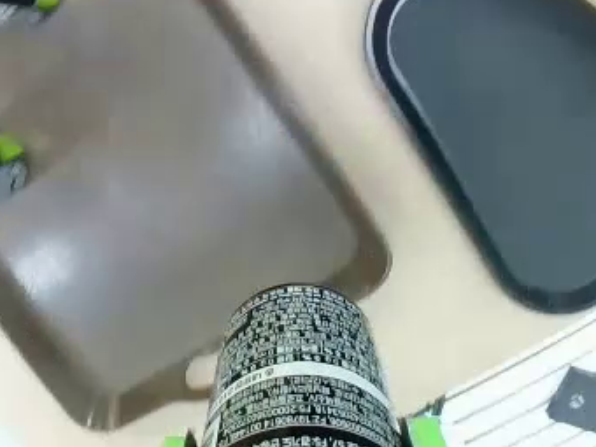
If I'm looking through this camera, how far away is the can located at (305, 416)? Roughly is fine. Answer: 0.12 m
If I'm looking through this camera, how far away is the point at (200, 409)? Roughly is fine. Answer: 0.46 m
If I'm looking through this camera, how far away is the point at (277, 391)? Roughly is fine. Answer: 0.13 m
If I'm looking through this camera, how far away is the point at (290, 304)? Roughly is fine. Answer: 0.17 m
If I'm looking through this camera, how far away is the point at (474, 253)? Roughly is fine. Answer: 0.43 m
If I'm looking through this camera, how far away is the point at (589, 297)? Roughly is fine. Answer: 0.42 m
